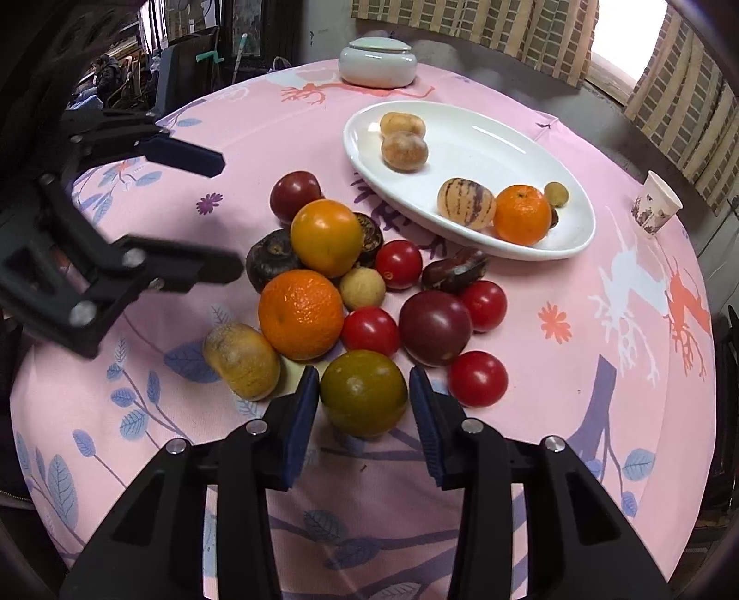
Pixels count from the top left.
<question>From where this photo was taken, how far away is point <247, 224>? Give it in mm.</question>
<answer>200 millimetres, roughly.</answer>
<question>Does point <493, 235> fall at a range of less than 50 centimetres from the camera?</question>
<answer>yep</answer>
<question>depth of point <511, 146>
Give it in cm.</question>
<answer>27.9 centimetres from the camera.</answer>
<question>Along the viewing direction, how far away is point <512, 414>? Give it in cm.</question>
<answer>14.1 centimetres or so.</answer>
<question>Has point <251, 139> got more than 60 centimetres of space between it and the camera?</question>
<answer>nope</answer>
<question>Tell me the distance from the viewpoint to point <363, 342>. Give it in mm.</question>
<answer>137 millimetres.</answer>
